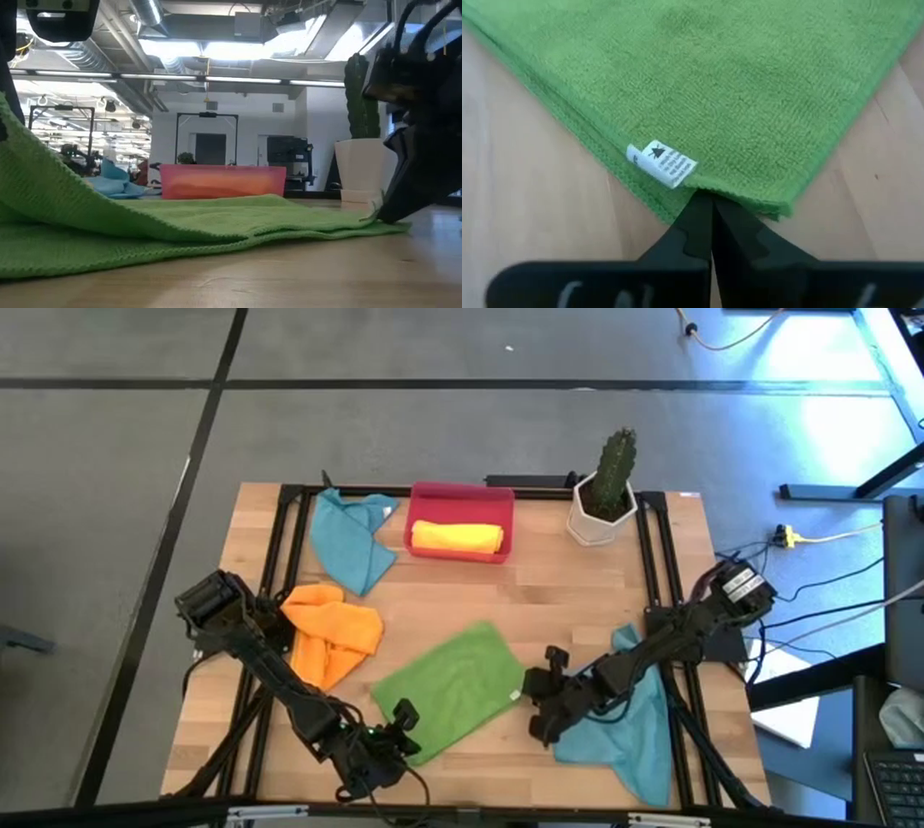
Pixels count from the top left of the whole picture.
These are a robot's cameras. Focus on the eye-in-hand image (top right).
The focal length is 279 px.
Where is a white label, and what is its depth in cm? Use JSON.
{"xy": [661, 162], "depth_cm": 10.5}
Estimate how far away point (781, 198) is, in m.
0.102
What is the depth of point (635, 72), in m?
0.123
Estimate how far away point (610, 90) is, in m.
0.121
